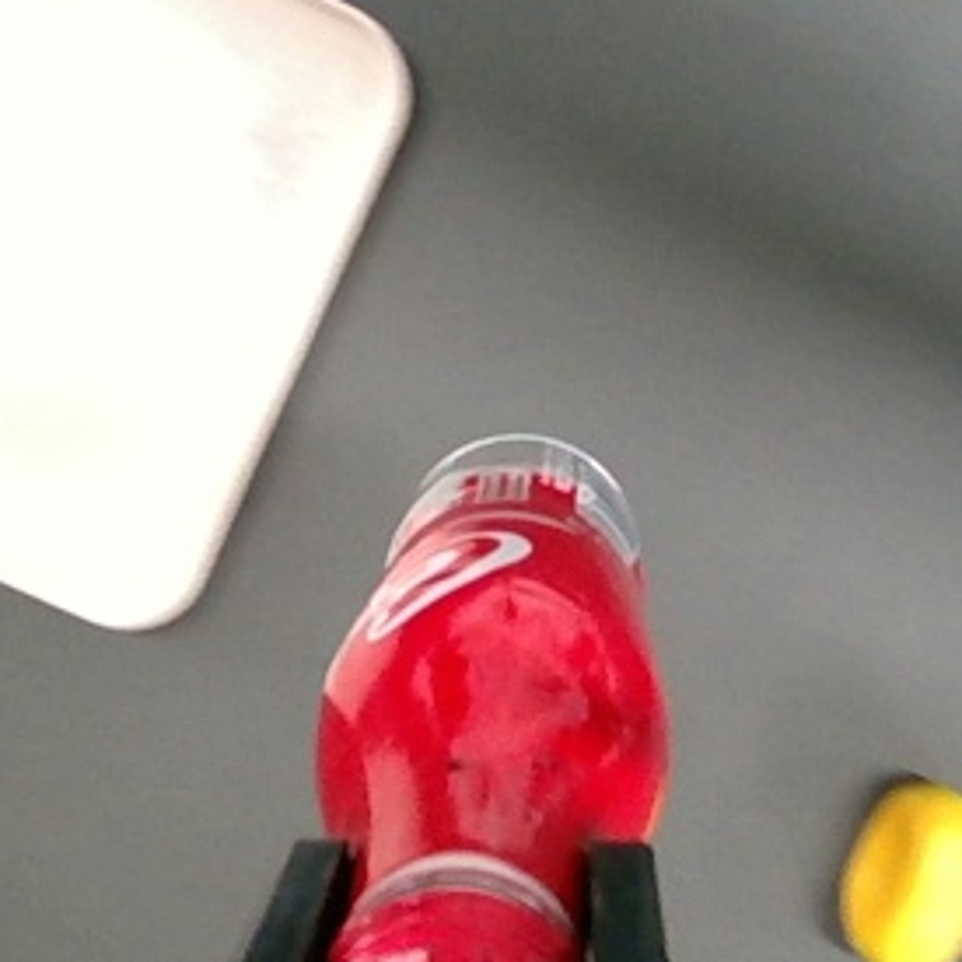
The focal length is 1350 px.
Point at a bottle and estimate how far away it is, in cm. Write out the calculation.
Position in the image: (481, 771)
Edges: (328, 830), (646, 838)
Size in pixels = √((646 - 328)² + (838 - 830)²) = 318 px
Physical size ≈ 3.7 cm
Depth = focal length × physical size / size in pixels = 1350 × 3.7 / 318 = 15.7 cm
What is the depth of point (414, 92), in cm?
54.0
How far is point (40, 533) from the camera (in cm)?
55.6
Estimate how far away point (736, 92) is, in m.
0.544
